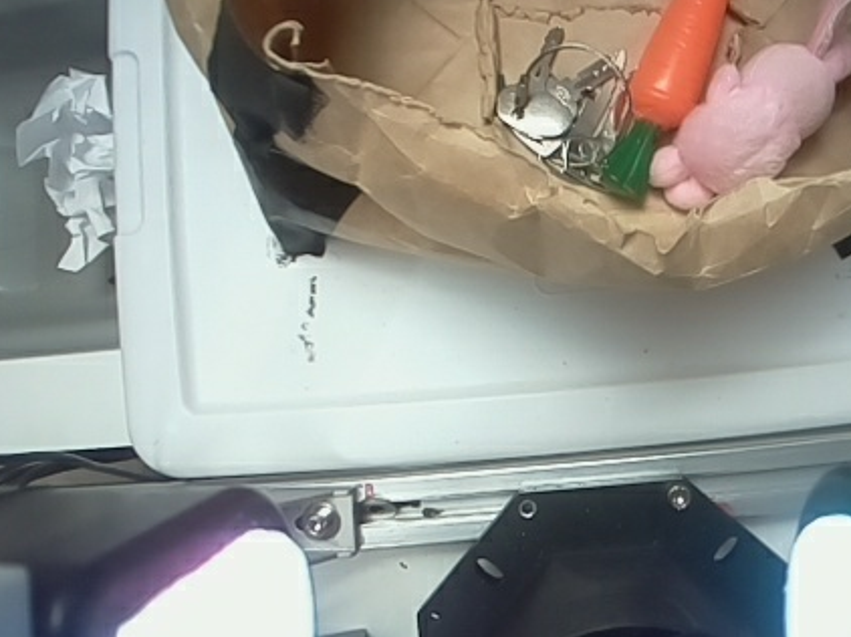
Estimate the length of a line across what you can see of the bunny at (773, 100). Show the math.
True size ≈ 4.0 cm
Opposite edges: (733, 65), (812, 134)
Apparent size = √((812 − 733)² + (134 − 65)²) = 105 px
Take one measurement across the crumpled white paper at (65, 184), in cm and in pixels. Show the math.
True size ≈ 9.6 cm
Opposite edges: (65, 75), (65, 269)
Apparent size = 269 − 75 = 194 px
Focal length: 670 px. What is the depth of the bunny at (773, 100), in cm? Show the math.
Distance from the camera = focal length × true size ÷ apparent size = 670 × 4.0 ÷ 105 = 25.5 cm
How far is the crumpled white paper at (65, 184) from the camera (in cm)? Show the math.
Distance from the camera = focal length × true size ÷ apparent size = 670 × 9.6 ÷ 194 = 33.2 cm
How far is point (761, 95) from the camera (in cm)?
24.3
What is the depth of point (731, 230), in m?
0.16
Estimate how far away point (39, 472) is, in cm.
30.9
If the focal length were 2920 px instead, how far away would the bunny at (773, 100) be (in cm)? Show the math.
Distance from the camera = focal length × true size ÷ apparent size = 2920 × 4.0 ÷ 105 = 111.2 cm
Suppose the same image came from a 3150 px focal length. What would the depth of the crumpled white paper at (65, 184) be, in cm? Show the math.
Distance from the camera = focal length × true size ÷ apparent size = 3150 × 9.6 ÷ 194 = 155.9 cm
